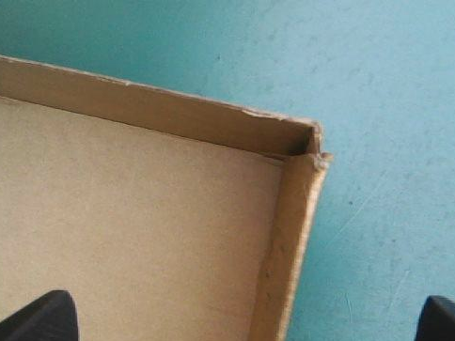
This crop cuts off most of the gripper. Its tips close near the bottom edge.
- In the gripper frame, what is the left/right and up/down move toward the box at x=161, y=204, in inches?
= left 1.9; down 0.8
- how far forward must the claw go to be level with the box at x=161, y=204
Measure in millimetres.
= 143
